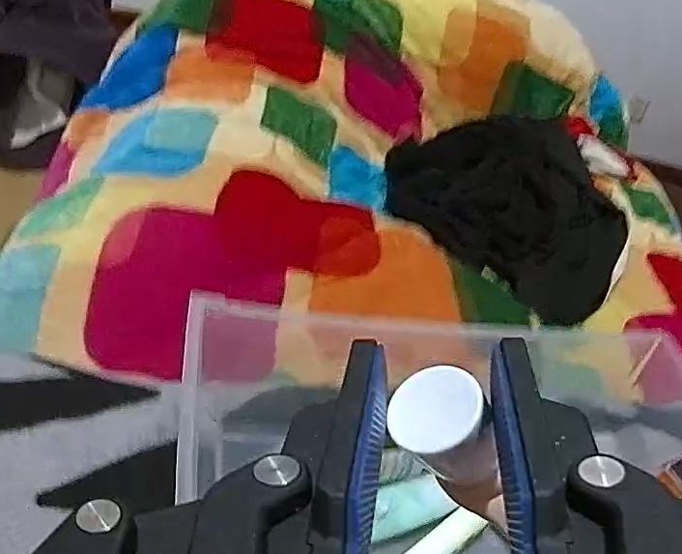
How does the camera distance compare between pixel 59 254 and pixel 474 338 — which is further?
pixel 59 254

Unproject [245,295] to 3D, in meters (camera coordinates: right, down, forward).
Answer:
(-0.074, 0.015, 0.461)

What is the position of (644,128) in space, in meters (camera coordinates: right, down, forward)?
(1.099, -0.532, 1.911)

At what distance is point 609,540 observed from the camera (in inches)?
2.63

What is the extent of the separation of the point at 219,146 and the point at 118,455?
0.41 m

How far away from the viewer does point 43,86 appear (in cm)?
77.2

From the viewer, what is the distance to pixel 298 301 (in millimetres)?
479

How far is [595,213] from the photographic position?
28.08 inches

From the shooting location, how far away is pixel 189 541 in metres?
0.07

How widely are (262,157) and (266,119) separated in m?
0.07

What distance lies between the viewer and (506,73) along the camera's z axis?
2.720ft

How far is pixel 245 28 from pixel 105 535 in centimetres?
74.2

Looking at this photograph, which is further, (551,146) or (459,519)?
(551,146)

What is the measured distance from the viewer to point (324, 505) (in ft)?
0.26

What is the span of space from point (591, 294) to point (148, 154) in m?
0.51

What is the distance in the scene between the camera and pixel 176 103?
2.116 feet

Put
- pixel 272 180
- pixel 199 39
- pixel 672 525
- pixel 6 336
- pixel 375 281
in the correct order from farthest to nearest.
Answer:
1. pixel 199 39
2. pixel 272 180
3. pixel 375 281
4. pixel 6 336
5. pixel 672 525

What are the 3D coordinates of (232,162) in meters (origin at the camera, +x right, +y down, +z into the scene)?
(-0.111, -0.112, 0.586)

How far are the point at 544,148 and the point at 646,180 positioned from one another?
21.8 cm

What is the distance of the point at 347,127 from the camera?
29.17 inches

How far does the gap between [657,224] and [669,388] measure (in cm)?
54.8

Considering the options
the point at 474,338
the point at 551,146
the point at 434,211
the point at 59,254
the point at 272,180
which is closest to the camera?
the point at 474,338
